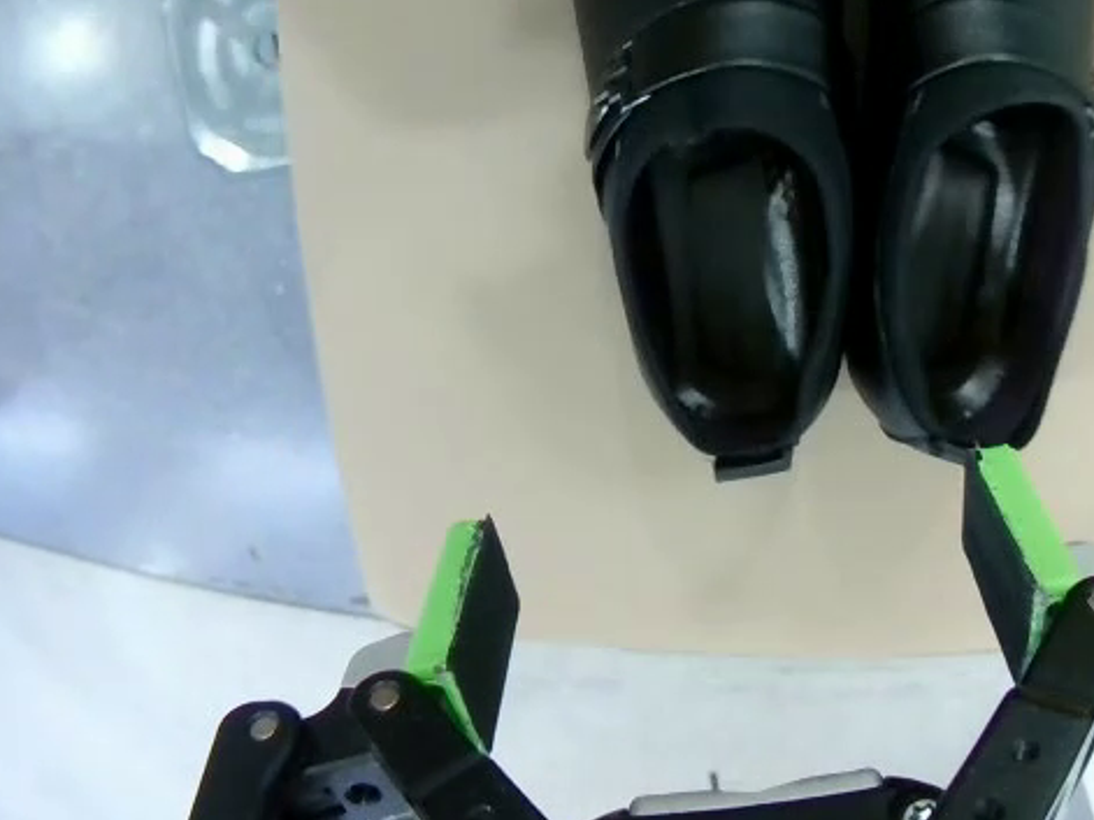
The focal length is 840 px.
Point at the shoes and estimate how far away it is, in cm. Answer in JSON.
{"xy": [711, 68], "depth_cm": 21.1}
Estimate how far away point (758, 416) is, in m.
0.241
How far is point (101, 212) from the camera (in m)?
1.393
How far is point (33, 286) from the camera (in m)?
1.480
